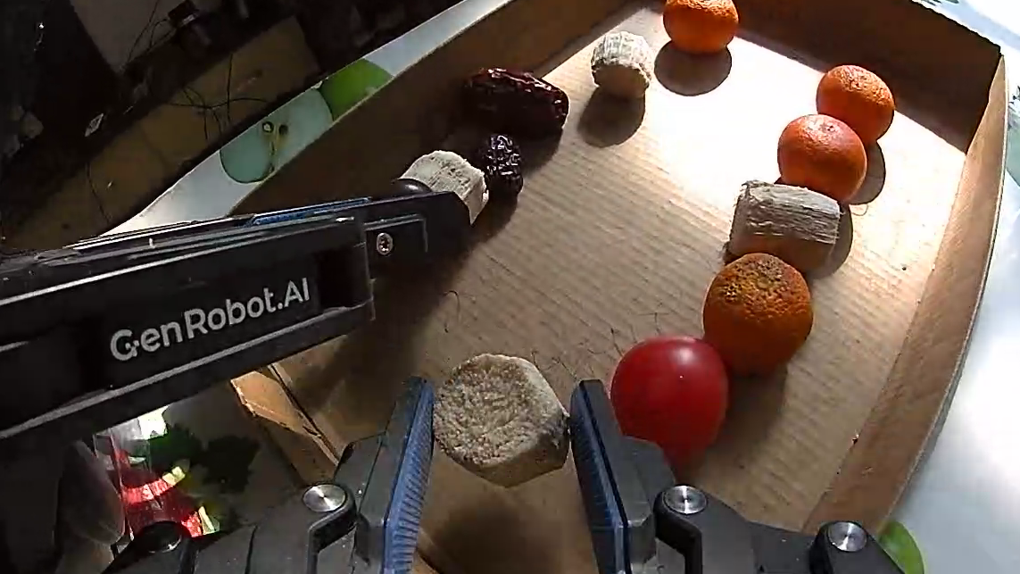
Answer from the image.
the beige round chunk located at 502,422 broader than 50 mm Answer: No.
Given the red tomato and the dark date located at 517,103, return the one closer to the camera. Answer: The red tomato.
